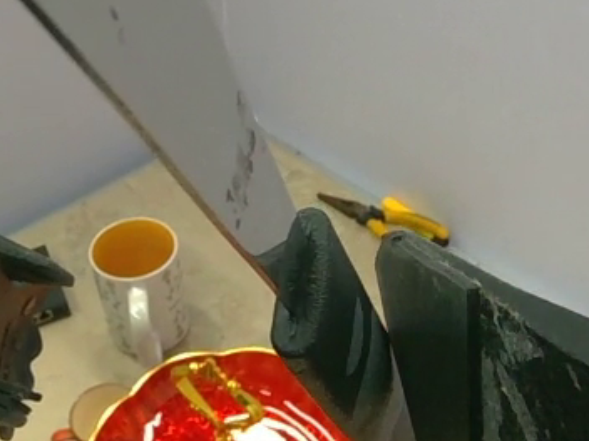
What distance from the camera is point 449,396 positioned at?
12.2 centimetres

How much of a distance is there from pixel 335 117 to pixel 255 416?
1.867 ft

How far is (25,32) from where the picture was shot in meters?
0.790

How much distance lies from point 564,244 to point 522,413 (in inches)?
28.18

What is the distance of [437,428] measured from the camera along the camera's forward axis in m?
0.127

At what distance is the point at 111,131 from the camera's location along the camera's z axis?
948 mm

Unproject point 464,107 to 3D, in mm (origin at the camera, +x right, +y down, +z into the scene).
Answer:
(171, -118, 783)

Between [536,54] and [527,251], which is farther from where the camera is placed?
[527,251]

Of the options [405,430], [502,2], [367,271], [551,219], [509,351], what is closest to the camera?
[509,351]

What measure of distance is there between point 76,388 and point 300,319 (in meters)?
0.662

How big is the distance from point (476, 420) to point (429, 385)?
0.78 inches

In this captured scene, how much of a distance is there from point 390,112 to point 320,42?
4.93 inches

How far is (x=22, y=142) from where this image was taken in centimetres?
85.6

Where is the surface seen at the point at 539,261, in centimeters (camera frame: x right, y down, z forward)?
(24.8, 4.0, 80.7)

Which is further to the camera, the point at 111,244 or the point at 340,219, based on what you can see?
the point at 340,219

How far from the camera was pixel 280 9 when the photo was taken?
91.9 cm

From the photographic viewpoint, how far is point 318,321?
0.358ft

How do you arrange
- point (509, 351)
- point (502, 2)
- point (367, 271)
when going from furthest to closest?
point (367, 271) > point (502, 2) > point (509, 351)

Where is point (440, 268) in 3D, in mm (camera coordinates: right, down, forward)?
(23, 7, 125)

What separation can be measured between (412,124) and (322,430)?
0.493 metres

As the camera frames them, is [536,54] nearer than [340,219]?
Yes

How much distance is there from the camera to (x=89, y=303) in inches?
31.38

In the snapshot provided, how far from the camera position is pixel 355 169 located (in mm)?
956
